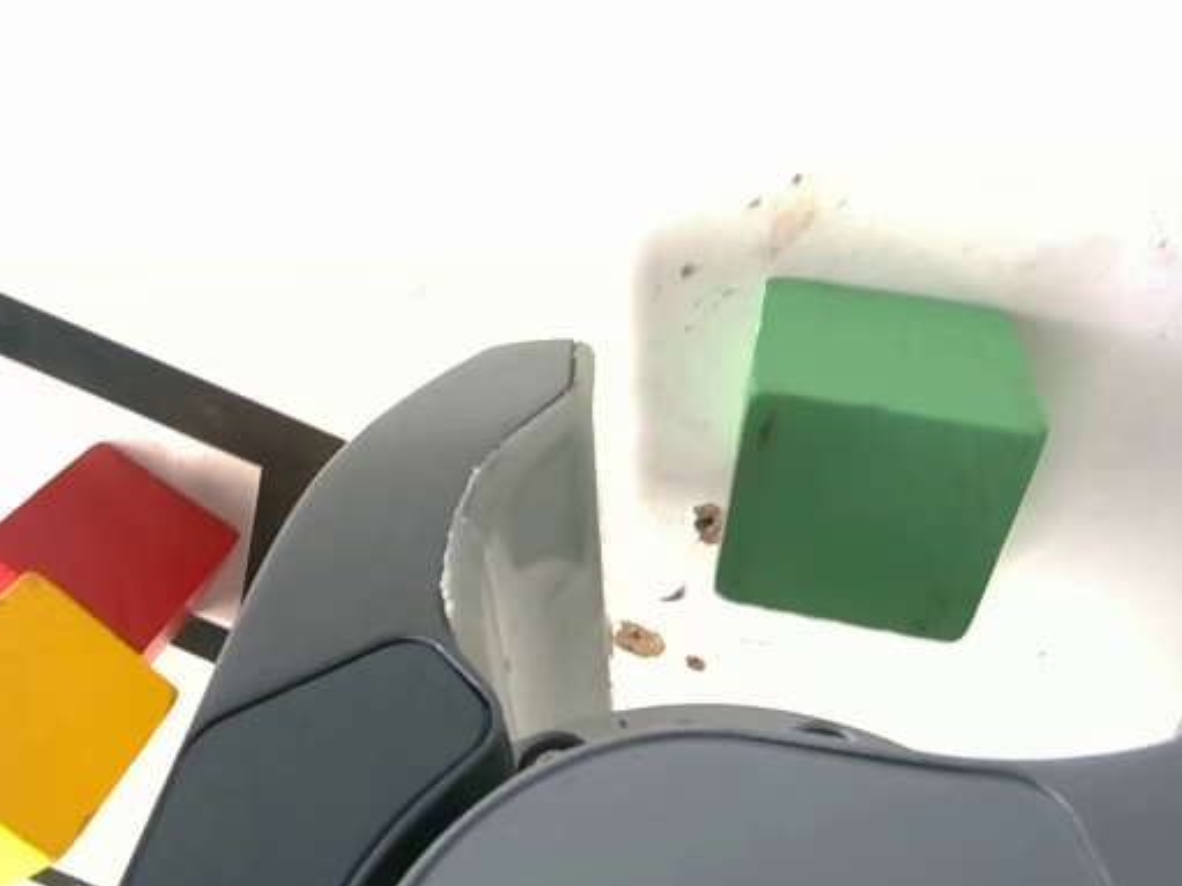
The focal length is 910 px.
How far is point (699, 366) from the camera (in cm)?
16.8
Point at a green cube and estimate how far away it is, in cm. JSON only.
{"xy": [882, 456], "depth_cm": 12.6}
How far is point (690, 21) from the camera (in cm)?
13.7
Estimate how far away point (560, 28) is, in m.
0.14
